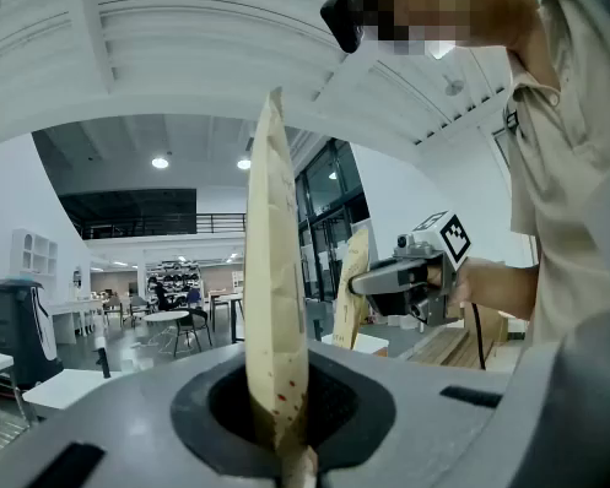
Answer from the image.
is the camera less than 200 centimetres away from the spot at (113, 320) nope
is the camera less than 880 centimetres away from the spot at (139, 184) yep
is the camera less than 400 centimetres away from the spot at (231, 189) nope
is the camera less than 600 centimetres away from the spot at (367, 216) yep
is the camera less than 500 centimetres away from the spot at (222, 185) nope
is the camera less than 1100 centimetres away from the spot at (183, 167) yep
